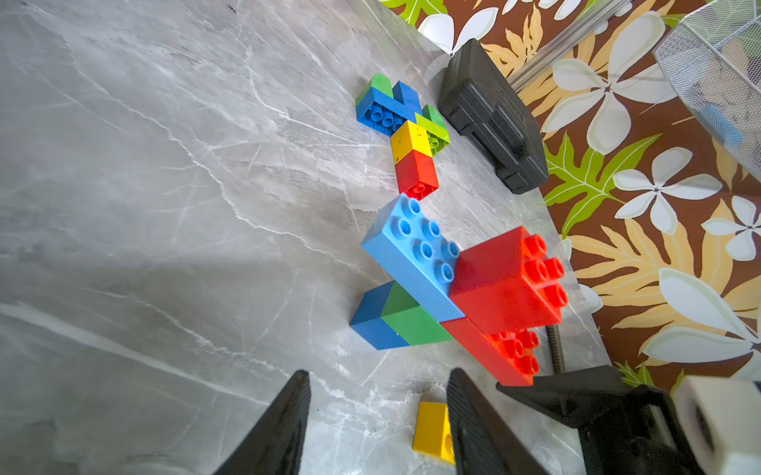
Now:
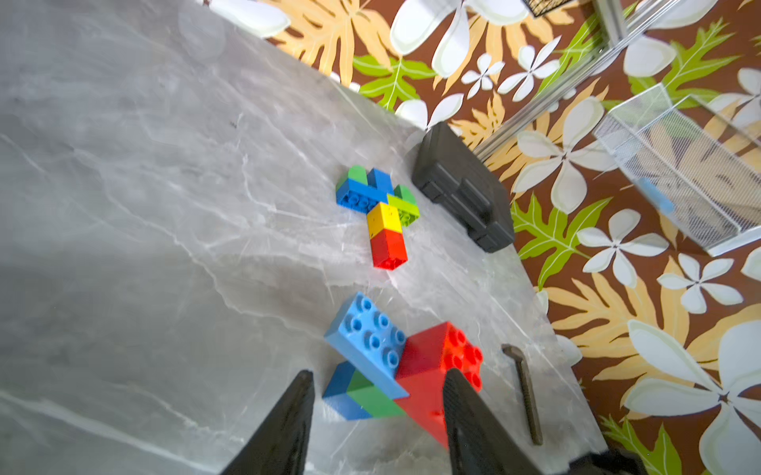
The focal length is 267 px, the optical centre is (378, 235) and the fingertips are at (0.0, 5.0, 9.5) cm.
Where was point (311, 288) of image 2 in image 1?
[332, 210]
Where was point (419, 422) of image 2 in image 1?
[470, 348]
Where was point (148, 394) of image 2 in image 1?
[151, 306]
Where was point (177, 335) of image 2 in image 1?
[181, 245]
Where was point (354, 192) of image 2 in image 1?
[379, 106]
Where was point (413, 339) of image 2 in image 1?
[467, 255]
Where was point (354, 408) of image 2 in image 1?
[388, 335]
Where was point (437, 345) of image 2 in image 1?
[507, 253]
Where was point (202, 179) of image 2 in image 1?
[197, 67]
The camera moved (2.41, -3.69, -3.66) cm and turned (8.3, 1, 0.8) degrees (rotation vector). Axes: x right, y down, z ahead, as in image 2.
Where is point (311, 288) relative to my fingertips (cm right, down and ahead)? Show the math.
Same point in image 1: (332, 210)
Lens distortion: small, but non-square pixels can throw off triangulation
Estimated depth ≈ 27.0 cm
Right of the camera ≈ -6.8 cm
Down from the camera ≈ 5.1 cm
Offset = (right, down, depth) − fingertips = (-6.8, 5.1, 27.0) − (0.0, 5.0, 9.5) = (-6.8, 0.1, 17.5) cm
Would closing now pinch that exact spot? no
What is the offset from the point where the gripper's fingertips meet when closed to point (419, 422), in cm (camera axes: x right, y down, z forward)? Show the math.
Same point in image 1: (470, 348)
Lens distortion: small
Without the rotation = (470, 348) rotated by (-8.3, -1, -0.8) degrees = (474, 395)
Parallax in x = 474 − 419 = 55 px
Pixels from centre = 474 − 378 = 96 px
Depth = (focal length × move right − pixels from centre × move ahead) ÷ parallax = (267 × 2.41 − 96 × (-3.66)) ÷ 55 = (643.47 − (-351.36)) ÷ 55 = 994.83 ÷ 55 = 18.1 cm
Right of the camera ≈ 2.8 cm
Down from the camera ≈ 11.9 cm
Offset = (right, down, depth) − fingertips = (2.8, 11.9, 18.1) − (0.0, 5.0, 9.5) = (2.8, 6.9, 8.6) cm
Would closing now pinch that exact spot? no
